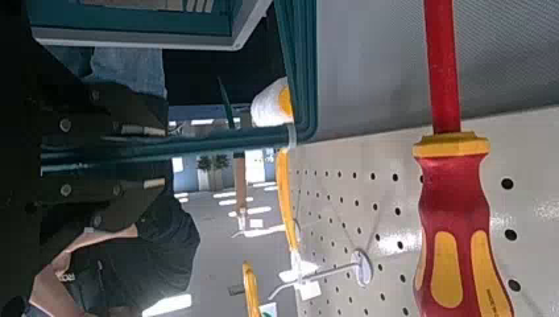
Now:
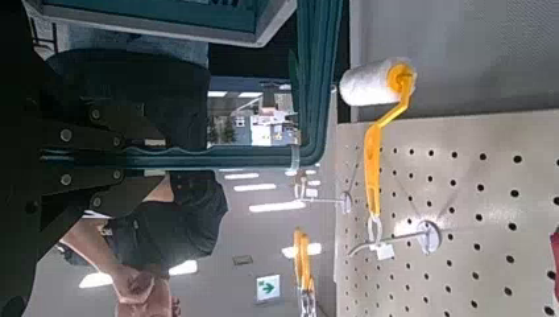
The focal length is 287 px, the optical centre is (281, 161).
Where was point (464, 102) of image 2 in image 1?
[383, 118]
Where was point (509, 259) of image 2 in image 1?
hidden
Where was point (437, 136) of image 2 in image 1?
[357, 157]
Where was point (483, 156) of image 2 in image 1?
[395, 177]
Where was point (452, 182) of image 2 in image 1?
[375, 207]
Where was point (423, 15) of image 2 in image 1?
[342, 32]
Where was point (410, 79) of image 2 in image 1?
hidden
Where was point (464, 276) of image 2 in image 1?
[396, 312]
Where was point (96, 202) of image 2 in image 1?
on the gripper
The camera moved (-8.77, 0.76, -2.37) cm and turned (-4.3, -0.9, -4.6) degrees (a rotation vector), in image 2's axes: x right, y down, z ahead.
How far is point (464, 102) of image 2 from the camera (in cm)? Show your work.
In image 1: (383, 118)
Lens distortion: small
Corrected for the turn = (383, 118) rotated by (4.3, 0.9, 4.6) degrees = (394, 104)
Shift in x = 394 − 464 = -70 px
Pixels from centre = 394 − 281 = 113 px
Depth = (focal length × move right − pixels from centre × move ahead) / shift = (287 × (-8.77) − 113 × (-2.37)) / (-70) = (-2516.99 − (-267.81)) / (-70) = -2249.18 / (-70) = 32.1 cm
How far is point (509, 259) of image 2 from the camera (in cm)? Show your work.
In image 1: hidden, so can't triangulate
Depth ≈ 24.7 cm
